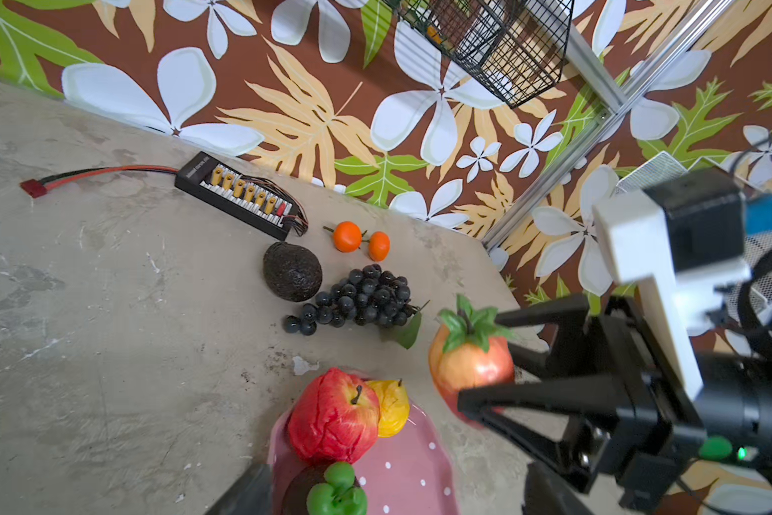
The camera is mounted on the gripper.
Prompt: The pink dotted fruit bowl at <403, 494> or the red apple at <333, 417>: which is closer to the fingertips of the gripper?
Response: the red apple

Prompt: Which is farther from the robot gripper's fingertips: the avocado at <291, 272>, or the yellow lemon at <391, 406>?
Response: the avocado

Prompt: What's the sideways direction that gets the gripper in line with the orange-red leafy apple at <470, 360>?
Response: right

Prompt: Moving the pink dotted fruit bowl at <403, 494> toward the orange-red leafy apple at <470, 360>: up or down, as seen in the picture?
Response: up

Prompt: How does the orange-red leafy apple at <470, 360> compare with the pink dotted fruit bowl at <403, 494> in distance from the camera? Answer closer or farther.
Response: closer

